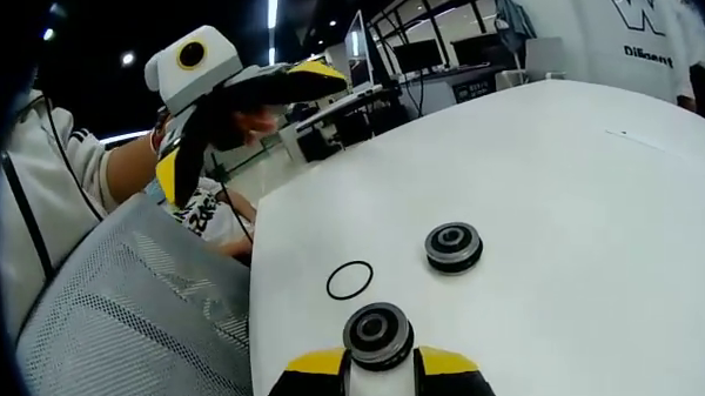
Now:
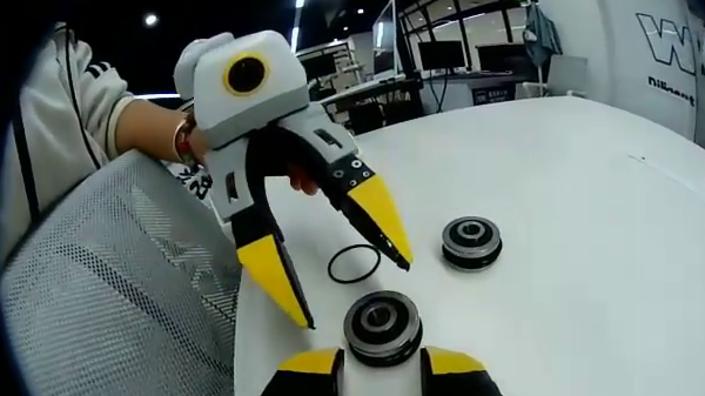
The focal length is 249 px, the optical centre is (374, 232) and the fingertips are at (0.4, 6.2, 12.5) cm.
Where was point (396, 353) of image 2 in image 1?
[390, 358]
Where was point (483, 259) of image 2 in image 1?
[466, 261]
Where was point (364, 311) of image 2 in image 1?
[359, 323]
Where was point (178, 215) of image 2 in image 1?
[181, 252]
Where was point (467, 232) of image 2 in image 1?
[447, 239]
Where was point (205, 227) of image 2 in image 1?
[208, 260]
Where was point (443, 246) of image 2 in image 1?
[427, 254]
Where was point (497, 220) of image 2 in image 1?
[478, 221]
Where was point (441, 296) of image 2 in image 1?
[429, 302]
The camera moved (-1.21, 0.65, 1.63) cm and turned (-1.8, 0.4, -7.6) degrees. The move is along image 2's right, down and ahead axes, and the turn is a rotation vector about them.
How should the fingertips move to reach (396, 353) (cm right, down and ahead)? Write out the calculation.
In image 1: (390, 358)
Lens distortion: too large to triangulate
Estimated depth ≈ 11.4 cm
Right of the camera ≈ 1.1 cm
Down from the camera ≈ 6.1 cm
From the fingertips = (right, down, depth) - fingertips = (1.1, 6.1, 11.4) - (0.4, 6.2, 12.5) = (0.7, -0.1, -1.1) cm
Between the fingers? yes
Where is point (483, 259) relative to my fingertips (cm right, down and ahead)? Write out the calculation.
In image 1: (466, 261)
Lens distortion: too large to triangulate
Estimated depth ≈ 15.2 cm
Right of the camera ≈ 7.1 cm
Down from the camera ≈ 1.7 cm
From the fingertips = (right, down, depth) - fingertips = (7.1, 1.7, 15.2) - (0.4, 6.2, 12.5) = (6.7, -4.5, 2.7) cm
Between the fingers? no
